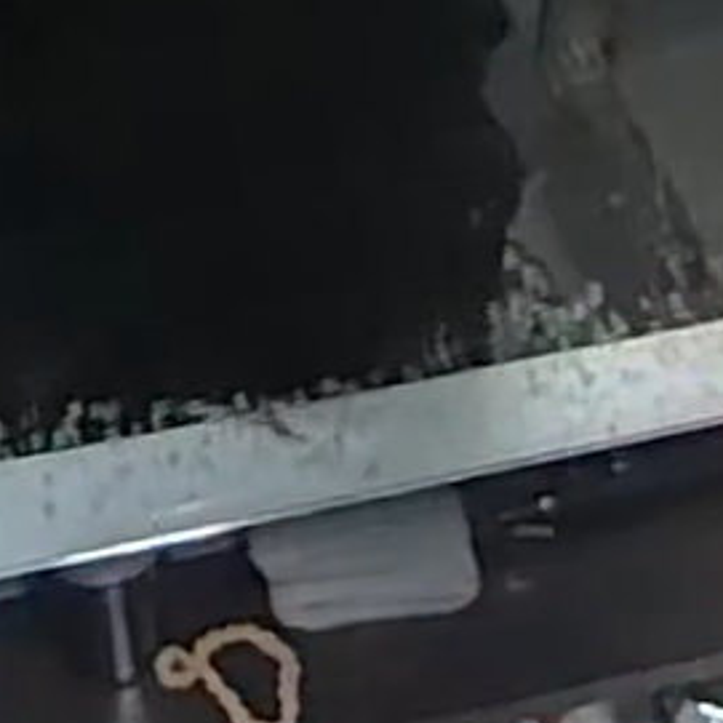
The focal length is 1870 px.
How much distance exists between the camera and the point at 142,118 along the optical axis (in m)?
0.92

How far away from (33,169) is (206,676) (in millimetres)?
361

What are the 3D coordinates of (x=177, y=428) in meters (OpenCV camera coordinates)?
(-0.055, 0.020, 0.561)

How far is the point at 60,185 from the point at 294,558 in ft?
1.08

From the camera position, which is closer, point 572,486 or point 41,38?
point 572,486

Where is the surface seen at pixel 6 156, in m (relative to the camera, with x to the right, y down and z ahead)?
(-0.189, -0.110, 0.997)

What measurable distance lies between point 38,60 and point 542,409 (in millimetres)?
418

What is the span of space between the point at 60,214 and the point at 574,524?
0.37 meters

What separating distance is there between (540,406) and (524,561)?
17.8 cm

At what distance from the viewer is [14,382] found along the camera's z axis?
1.14m

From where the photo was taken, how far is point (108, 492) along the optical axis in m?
0.57

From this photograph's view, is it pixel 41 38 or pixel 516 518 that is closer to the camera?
pixel 516 518

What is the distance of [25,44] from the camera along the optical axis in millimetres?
920

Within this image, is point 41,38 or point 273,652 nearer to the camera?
point 273,652

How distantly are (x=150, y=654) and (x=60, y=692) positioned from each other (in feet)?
0.17

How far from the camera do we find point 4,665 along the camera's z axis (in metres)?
0.76

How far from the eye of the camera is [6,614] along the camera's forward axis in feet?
2.49

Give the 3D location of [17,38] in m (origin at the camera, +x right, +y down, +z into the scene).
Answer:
(-0.168, -0.157, 0.918)

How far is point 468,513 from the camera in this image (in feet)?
2.54

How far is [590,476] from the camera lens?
2.567ft

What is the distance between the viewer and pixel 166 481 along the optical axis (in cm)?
57.3
